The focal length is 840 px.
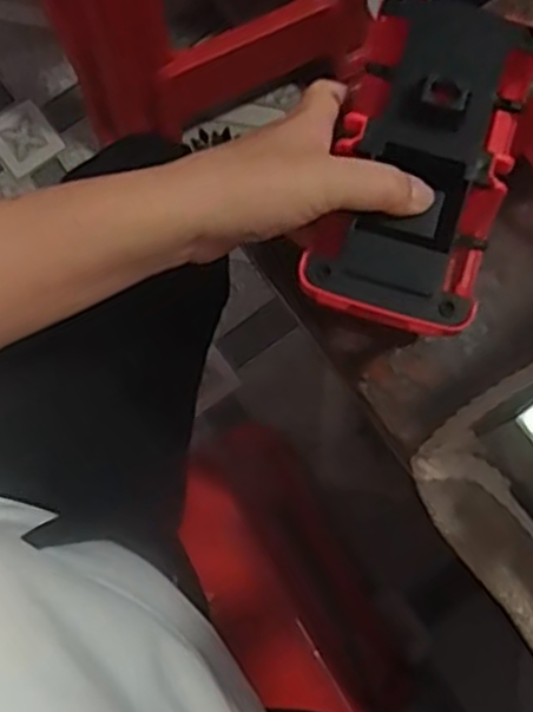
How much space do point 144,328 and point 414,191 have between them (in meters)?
0.244

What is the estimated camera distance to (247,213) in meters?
0.352

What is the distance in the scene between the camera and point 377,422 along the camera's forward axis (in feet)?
1.476

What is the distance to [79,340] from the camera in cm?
53.9

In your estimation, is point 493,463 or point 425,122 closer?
point 425,122

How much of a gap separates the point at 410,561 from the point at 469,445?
2.339 feet

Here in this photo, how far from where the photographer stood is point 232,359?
1.130 meters

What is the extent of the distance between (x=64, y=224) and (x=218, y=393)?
79.3 cm

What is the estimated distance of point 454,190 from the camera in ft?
1.238

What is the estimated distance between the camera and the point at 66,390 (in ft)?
1.797

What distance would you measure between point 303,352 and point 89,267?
787 mm

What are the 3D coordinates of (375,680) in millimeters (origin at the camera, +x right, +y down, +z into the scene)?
(118, 350, 900)

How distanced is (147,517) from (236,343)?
567mm

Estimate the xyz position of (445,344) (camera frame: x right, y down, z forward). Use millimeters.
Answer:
(97, -6, 451)

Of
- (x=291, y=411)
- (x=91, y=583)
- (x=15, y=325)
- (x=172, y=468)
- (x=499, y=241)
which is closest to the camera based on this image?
(x=91, y=583)

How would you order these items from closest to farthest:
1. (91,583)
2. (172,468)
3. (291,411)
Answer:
(91,583) → (172,468) → (291,411)

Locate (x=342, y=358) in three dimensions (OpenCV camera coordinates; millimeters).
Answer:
(41, 1, 451)

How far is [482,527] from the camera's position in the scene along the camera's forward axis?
0.413 metres

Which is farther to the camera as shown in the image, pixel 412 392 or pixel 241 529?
pixel 241 529

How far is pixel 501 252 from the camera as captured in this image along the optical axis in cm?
45.9

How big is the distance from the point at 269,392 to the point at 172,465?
21.33 inches

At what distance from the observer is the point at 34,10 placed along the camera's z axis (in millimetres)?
1251
